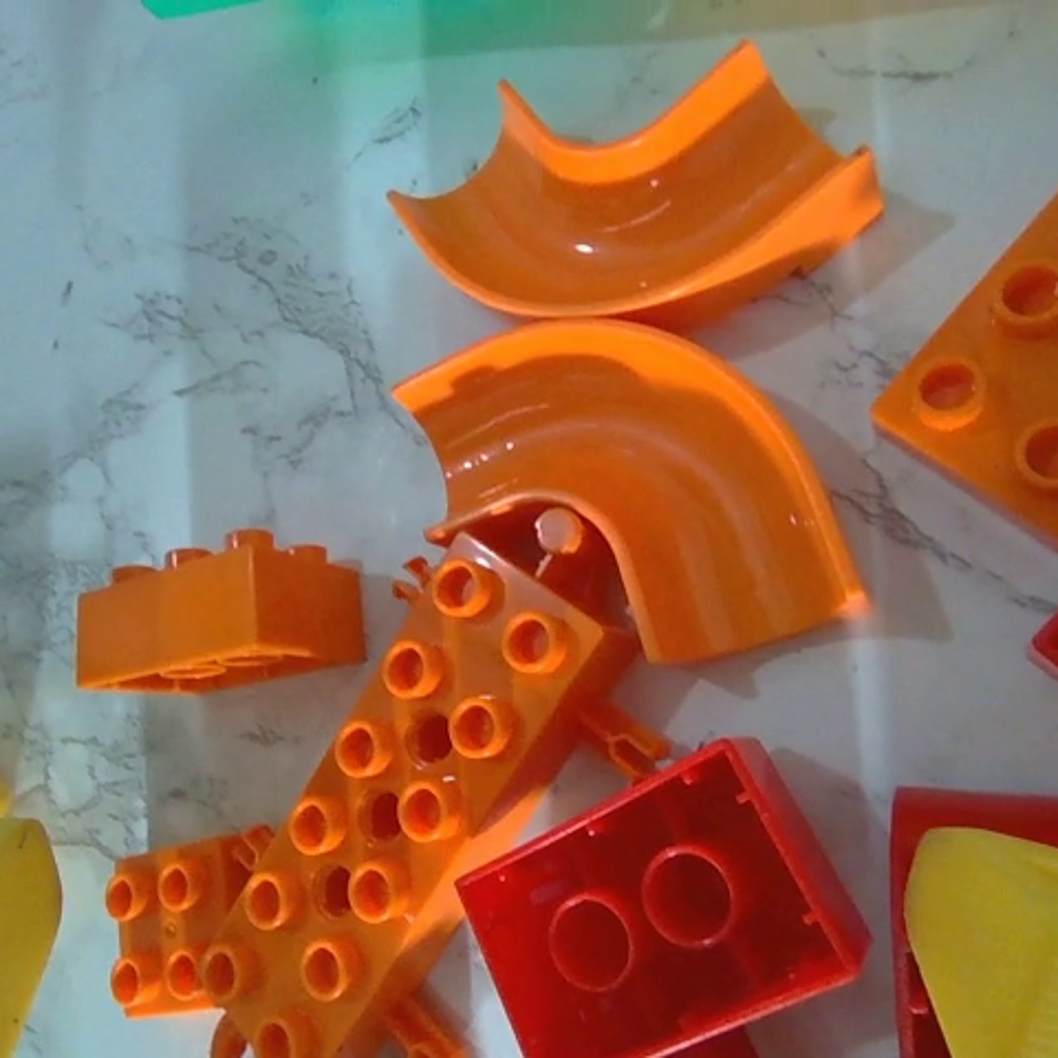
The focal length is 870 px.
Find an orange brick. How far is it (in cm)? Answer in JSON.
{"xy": [225, 613], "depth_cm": 15.3}
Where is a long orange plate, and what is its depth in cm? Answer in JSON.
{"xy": [402, 816], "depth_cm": 13.7}
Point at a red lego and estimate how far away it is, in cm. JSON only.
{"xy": [666, 893], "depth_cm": 11.7}
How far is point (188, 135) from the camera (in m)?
0.236
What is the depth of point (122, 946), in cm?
17.7
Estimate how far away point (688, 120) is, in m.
0.143
